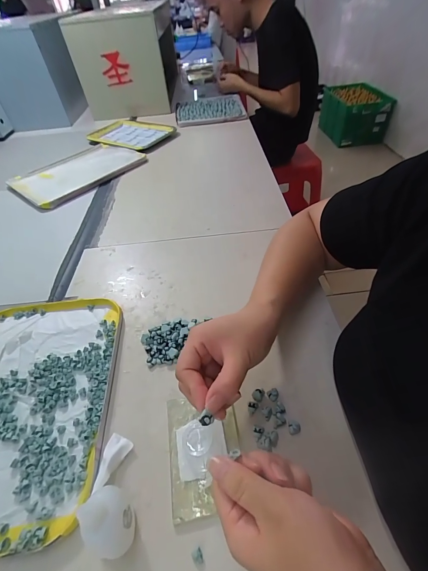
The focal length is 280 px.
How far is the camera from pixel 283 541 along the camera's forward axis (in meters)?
0.168

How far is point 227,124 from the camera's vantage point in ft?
3.172

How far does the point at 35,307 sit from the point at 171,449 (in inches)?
11.73

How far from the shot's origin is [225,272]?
45.9cm

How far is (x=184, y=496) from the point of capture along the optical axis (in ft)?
0.848

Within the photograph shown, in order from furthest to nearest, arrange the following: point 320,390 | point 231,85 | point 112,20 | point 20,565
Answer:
point 231,85
point 112,20
point 320,390
point 20,565

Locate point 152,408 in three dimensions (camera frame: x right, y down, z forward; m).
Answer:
(-0.068, 0.139, 0.320)

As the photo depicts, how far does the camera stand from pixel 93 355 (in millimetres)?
365

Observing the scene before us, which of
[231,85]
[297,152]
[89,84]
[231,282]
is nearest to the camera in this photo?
[231,282]

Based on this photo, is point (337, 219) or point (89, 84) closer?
point (337, 219)

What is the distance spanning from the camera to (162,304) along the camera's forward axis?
1.393 ft

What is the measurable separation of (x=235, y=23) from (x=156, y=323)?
131.6cm

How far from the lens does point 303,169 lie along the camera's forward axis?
1.372 metres

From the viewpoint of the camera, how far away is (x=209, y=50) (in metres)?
2.259

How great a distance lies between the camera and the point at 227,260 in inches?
18.71

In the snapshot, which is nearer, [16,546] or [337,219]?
[16,546]

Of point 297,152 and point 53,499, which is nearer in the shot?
point 53,499

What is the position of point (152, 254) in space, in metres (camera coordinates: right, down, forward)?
(-0.111, -0.057, 0.511)

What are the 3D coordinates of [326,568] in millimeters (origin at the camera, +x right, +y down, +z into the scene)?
(62, 156, 157)

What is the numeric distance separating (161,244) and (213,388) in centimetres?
35.2

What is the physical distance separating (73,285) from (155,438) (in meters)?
0.287

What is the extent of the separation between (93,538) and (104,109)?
1.293 metres

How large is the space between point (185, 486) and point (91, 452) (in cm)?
10.1
